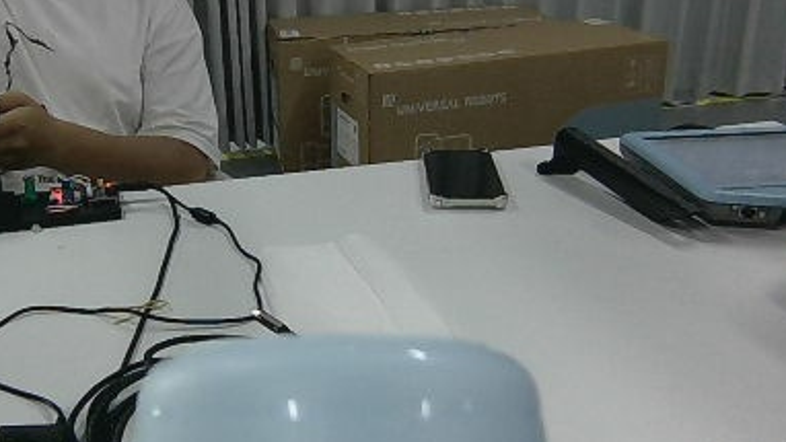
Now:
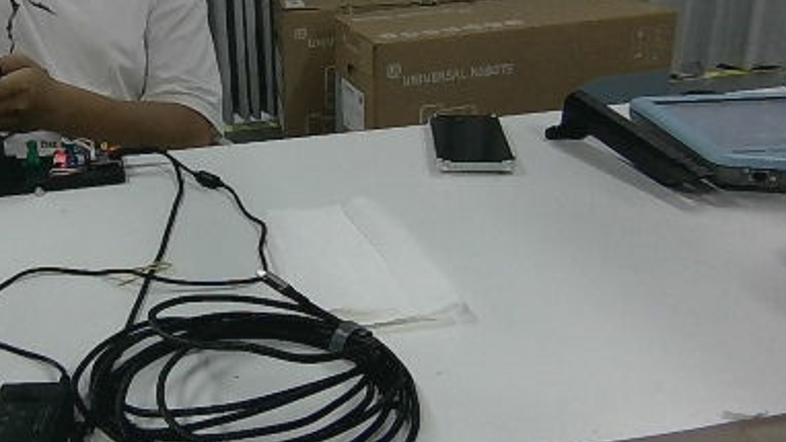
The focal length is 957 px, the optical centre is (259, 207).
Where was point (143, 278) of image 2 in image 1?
[139, 317]
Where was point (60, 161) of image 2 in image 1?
[57, 197]
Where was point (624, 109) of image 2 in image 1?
[614, 145]
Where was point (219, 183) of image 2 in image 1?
[214, 220]
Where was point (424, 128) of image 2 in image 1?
[418, 163]
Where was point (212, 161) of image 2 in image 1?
[208, 197]
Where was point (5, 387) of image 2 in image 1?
[2, 429]
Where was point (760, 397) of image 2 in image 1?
[749, 438]
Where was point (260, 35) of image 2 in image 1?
[255, 65]
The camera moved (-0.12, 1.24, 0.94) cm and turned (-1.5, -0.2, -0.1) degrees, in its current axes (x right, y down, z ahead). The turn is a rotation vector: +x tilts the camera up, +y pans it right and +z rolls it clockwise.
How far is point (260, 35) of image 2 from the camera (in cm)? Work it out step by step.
Match in image 1: (255, 65)
Lens distortion: small
Without the rotation = (255, 65) rotated by (1.5, 0.2, 0.1) degrees = (259, 39)
Parallax in y = 39 − 35 = 4 px, too small to triangulate
Depth ≈ 337.4 cm
